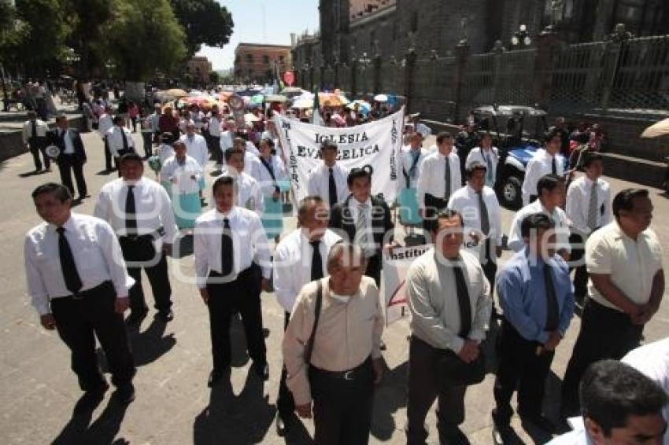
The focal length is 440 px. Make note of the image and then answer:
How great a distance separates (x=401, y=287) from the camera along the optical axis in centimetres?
468

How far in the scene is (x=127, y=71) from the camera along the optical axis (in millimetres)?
37000

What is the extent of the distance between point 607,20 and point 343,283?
27.9 metres

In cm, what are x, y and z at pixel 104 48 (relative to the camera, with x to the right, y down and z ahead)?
(-1797, -1361, 3447)

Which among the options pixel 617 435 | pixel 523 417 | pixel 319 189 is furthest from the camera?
pixel 319 189

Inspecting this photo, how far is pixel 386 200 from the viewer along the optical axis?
7031 mm

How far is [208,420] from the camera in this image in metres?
3.81

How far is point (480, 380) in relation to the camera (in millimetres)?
3072

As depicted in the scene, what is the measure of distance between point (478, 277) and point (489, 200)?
2151 millimetres

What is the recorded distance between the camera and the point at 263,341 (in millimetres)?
4309

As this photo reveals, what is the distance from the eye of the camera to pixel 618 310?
135 inches

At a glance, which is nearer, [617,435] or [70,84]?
[617,435]

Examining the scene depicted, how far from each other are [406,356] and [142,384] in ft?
8.69

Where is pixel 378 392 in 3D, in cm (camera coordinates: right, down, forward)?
(41, 159, 412)

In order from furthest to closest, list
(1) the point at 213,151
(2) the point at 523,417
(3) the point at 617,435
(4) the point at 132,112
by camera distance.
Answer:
1. (4) the point at 132,112
2. (1) the point at 213,151
3. (2) the point at 523,417
4. (3) the point at 617,435

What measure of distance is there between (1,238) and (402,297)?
8.00 m

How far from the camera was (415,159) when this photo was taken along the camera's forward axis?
27.7ft

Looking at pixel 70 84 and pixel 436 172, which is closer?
pixel 436 172

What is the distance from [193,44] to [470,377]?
7506 centimetres

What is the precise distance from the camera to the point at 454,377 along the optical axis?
3025mm

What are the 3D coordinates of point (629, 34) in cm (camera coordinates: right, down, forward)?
(967, -616, 1449)

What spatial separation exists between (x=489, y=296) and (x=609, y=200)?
3.29m

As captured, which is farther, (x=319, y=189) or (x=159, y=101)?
(x=159, y=101)
